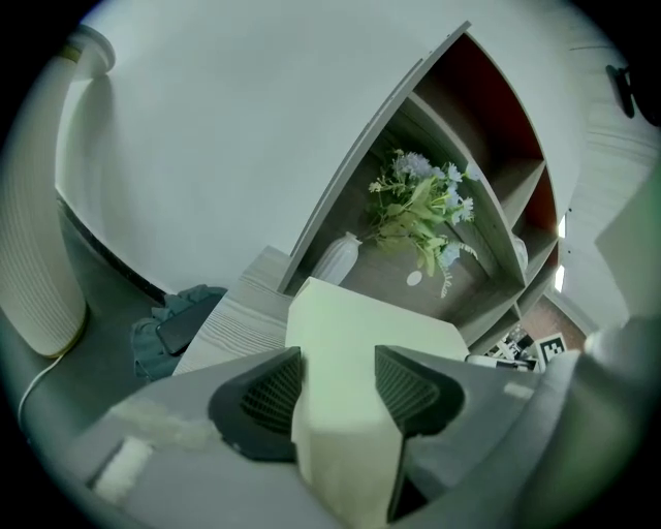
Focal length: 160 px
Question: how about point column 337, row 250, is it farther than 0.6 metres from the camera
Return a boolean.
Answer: False

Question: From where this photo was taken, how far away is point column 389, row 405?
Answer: 0.073 metres.

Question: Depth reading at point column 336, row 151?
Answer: 0.261 metres.

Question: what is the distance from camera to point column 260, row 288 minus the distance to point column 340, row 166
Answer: -0.039 metres.

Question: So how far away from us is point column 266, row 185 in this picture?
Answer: 0.284 metres.

